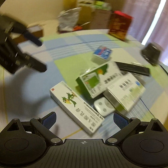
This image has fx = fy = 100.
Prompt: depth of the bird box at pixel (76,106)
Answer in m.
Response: about 0.179 metres

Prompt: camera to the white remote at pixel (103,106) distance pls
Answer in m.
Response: about 0.202 metres

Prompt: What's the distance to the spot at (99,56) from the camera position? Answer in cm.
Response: about 30.1 centimetres

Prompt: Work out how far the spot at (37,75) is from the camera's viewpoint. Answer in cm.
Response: about 23.9 centimetres

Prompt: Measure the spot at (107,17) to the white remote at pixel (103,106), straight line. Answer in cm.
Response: about 139.9 centimetres

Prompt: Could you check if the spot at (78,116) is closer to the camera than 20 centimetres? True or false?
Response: true

